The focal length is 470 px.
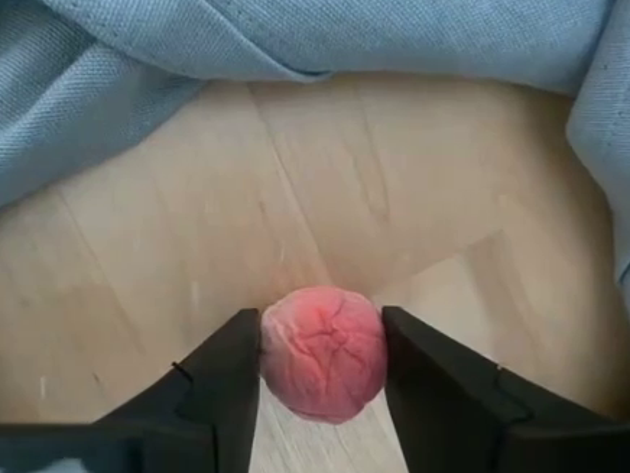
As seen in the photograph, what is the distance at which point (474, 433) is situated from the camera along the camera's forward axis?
6.6 centimetres

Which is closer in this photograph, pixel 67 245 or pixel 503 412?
pixel 503 412

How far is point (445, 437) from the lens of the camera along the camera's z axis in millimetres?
74

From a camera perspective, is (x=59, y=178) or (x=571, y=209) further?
(x=571, y=209)

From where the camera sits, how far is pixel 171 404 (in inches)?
2.37

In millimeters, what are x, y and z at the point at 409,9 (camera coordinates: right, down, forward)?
(17, -42, 89)

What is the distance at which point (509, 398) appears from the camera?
2.59 inches

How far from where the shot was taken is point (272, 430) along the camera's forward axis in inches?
4.57

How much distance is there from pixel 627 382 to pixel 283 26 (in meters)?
0.140

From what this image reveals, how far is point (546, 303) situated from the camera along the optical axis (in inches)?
5.28

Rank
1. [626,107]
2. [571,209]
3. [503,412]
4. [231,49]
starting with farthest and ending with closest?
[571,209] → [626,107] → [231,49] → [503,412]

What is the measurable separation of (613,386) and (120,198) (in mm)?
146

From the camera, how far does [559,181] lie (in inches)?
5.16

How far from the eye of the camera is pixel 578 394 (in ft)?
0.460

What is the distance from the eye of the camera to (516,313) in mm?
132

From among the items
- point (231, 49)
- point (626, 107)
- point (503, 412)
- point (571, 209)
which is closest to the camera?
point (503, 412)

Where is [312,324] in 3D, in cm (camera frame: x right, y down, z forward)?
(-0.1, 1.8, 9.3)

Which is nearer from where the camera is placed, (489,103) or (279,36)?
(279,36)

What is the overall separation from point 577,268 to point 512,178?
3.3 cm

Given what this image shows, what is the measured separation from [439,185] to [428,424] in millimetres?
62

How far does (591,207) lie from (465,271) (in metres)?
0.040

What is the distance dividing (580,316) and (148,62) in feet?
0.424

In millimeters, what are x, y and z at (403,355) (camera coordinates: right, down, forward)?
(16, 22, 89)
